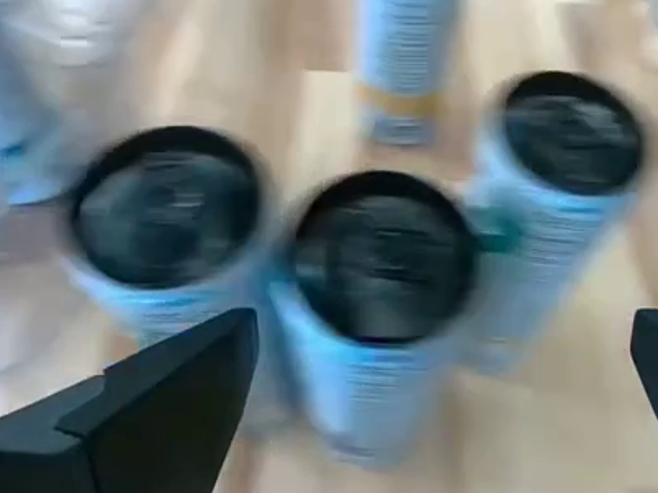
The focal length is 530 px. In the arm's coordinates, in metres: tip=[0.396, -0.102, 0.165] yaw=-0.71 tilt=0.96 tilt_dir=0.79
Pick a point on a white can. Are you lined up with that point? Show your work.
White can: pixel (159, 308)
Where the gripper would land if lowered vertically: (395, 490)
Offset right in the image: about -0.071 m
Offset up in the image: about 0.017 m
Image right, in the arm's axes = (cos(yaw), sin(yaw)) = (cos(-0.71), sin(-0.71)) = (0.758, -0.652)
Image up, in the arm's axes = (-sin(yaw), cos(yaw)) = (0.652, 0.758)
Move = offset right * image right + offset up * image up = -0.071 * (0.758, -0.652) + 0.017 * (0.652, 0.758) = (-0.043, 0.059) m
New position = tip + move = (0.396, -0.102) + (-0.043, 0.059) = (0.353, -0.043) m
Length of the move = sqrt((-0.043)^2 + 0.059^2) = 0.073 m
Lined up (within 0.02 m)? 0.073 >= 0.02, so no
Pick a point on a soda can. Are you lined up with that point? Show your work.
Soda can: pixel (169, 213)
Where the gripper would land if lowered vertically: (395, 490)
Offset right in the image: about -0.071 m
Offset up in the image: about 0.040 m
Image right, in the arm's axes = (cos(yaw), sin(yaw)) = (cos(-0.71), sin(-0.71)) = (0.758, -0.652)
Image up, in the arm's axes = (-sin(yaw), cos(yaw)) = (0.652, 0.758)
Move = offset right * image right + offset up * image up = -0.071 * (0.758, -0.652) + 0.040 * (0.652, 0.758) = (-0.028, 0.077) m
New position = tip + move = (0.396, -0.102) + (-0.028, 0.077) = (0.368, -0.025) m
Length of the move = sqrt((-0.028)^2 + 0.077^2) = 0.082 m
Lined up (within 0.02 m)? 0.082 >= 0.02, so no
